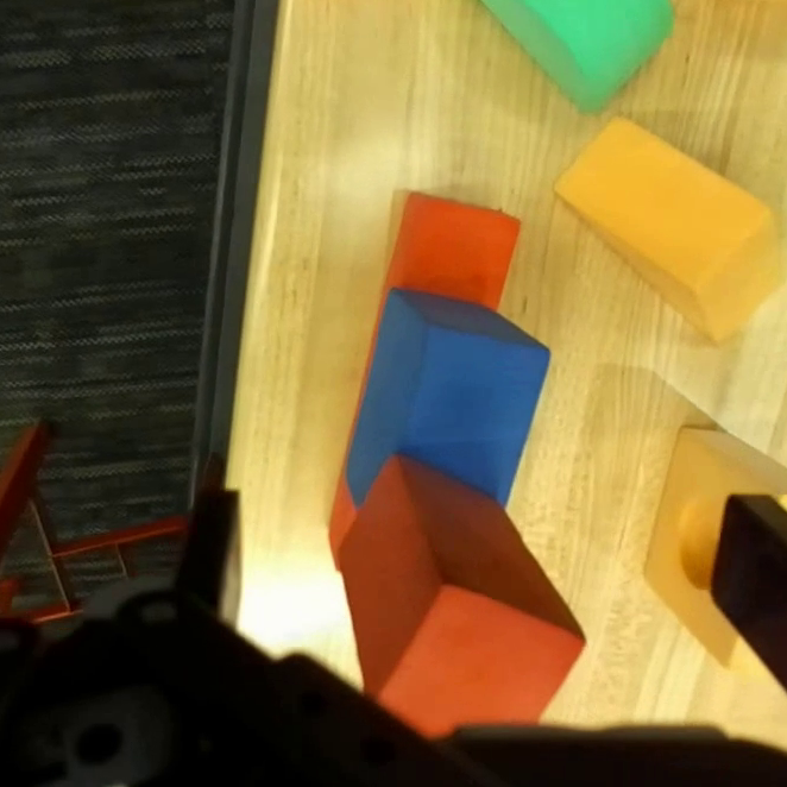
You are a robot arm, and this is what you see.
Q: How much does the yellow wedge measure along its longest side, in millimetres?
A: About 96 millimetres.
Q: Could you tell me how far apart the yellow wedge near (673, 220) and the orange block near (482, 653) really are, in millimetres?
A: About 200 millimetres.
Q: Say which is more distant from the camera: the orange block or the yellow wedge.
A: The yellow wedge.
